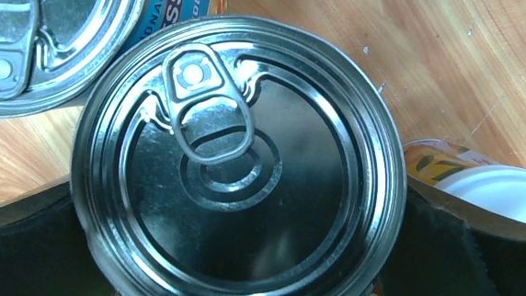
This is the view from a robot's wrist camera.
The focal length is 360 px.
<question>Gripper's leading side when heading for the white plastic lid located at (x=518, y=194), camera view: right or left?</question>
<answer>Right.</answer>
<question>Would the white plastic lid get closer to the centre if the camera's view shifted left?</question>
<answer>No.</answer>
